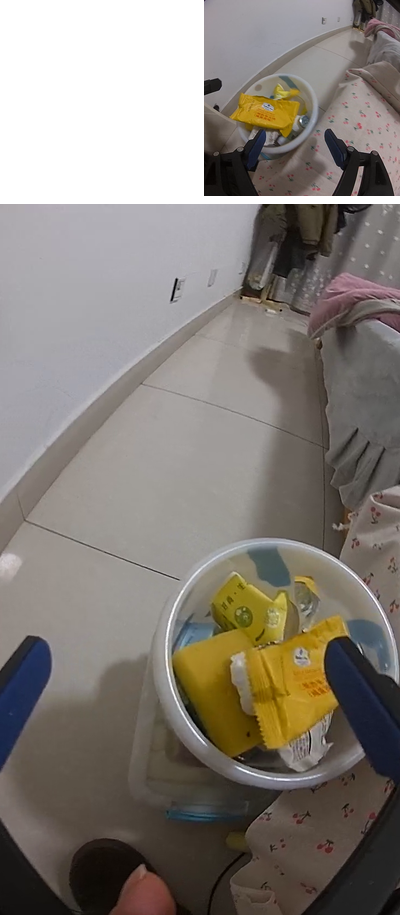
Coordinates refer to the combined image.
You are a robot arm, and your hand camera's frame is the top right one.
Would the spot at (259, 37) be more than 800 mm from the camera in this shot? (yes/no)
No
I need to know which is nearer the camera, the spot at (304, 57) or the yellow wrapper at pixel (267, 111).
The yellow wrapper at pixel (267, 111)
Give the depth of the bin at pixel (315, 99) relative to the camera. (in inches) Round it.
7 in
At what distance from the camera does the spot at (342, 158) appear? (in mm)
60 mm
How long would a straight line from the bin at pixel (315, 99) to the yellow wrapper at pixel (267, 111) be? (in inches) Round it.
4 in
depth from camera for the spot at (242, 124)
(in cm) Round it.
17 cm
